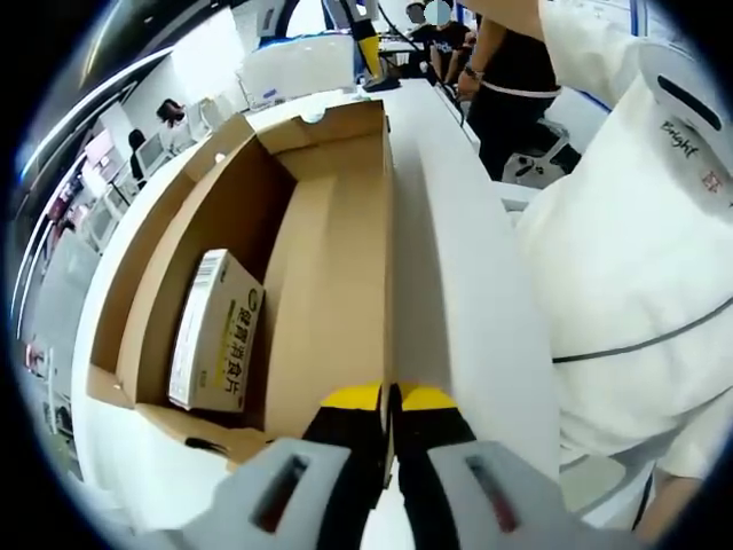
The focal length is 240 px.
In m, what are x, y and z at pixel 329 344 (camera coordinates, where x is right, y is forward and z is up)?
(-0.039, 0.181, -0.050)

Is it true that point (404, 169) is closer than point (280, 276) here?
No

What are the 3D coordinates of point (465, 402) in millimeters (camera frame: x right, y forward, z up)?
(61, 149, -88)

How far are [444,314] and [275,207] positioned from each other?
0.230 metres

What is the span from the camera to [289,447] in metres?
0.054

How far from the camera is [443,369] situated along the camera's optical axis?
0.165 metres

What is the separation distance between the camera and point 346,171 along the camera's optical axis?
280 mm

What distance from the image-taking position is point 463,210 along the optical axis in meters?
0.243

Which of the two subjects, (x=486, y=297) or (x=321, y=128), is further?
(x=321, y=128)

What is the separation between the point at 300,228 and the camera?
0.813ft

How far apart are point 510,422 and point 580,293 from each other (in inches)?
4.94

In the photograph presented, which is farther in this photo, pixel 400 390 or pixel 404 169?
pixel 404 169

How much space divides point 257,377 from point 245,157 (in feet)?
0.724

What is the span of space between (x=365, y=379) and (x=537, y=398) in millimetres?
134

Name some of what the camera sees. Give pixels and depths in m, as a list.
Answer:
- open cardboard box (332, 287): 0.206 m
- small carton (215, 332): 0.141 m

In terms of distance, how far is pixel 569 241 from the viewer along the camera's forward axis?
0.607ft

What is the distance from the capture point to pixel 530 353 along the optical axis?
0.160 m

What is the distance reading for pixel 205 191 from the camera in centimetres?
16.8
